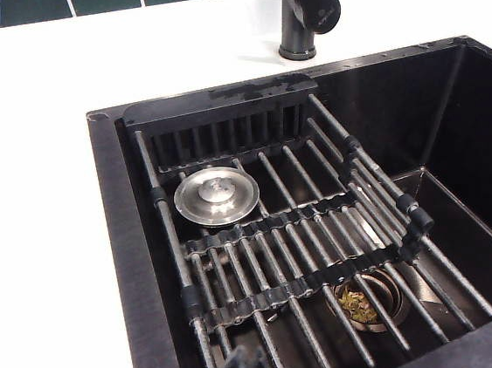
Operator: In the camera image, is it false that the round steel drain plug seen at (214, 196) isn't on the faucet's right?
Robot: No
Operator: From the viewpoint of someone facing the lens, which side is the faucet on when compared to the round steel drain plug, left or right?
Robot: Left
